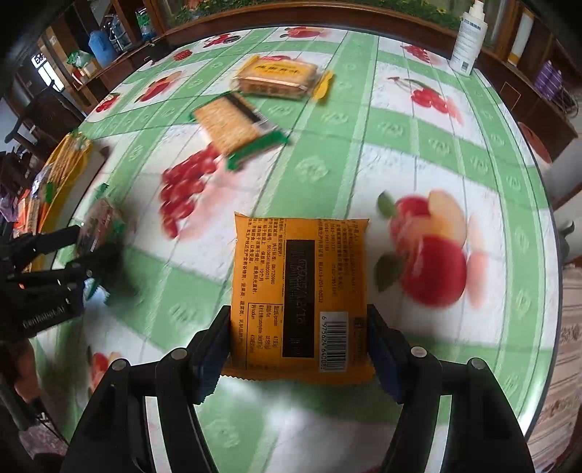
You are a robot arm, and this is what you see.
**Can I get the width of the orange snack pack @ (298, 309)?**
63 mm

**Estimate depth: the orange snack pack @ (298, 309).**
99 mm

